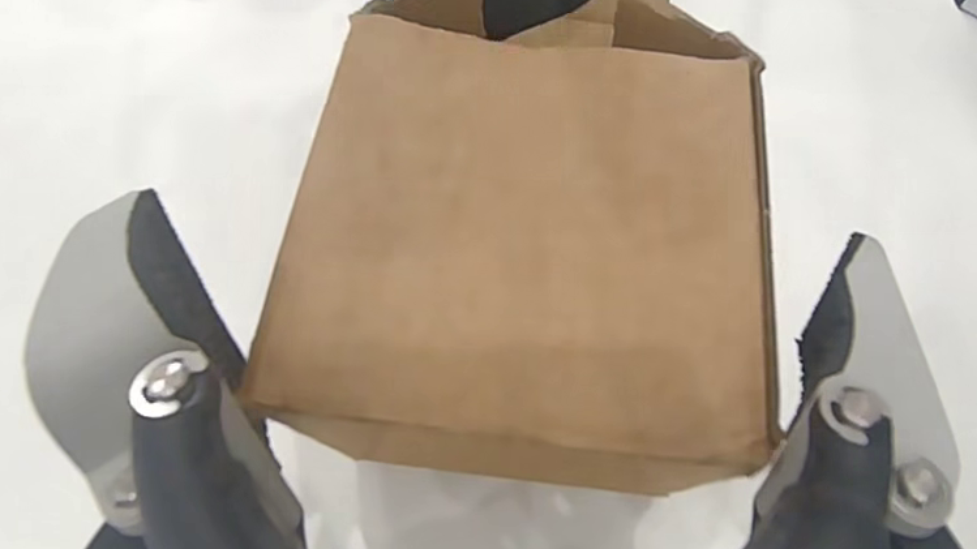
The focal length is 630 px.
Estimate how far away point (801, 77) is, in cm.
22.6
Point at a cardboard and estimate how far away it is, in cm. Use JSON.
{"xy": [523, 273], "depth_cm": 10.5}
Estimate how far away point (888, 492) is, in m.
0.078
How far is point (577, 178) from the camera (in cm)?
11.2
